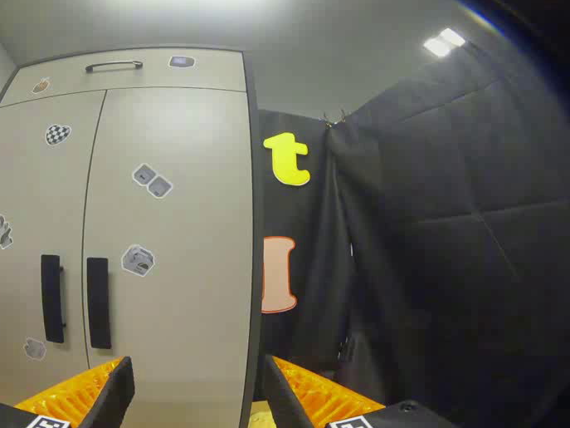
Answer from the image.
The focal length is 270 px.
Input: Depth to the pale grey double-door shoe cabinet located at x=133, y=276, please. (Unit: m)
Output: The depth is 0.343 meters.
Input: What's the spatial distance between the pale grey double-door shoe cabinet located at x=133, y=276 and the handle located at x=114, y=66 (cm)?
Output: I get 48.2 centimeters.
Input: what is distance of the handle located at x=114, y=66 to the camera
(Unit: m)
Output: Approximately 0.392 meters.
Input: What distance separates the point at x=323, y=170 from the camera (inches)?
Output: Roughly 47.5 inches.
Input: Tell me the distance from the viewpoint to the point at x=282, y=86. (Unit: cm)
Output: Estimated at 126.3 centimeters.
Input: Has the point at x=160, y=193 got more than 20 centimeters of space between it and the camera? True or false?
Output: true
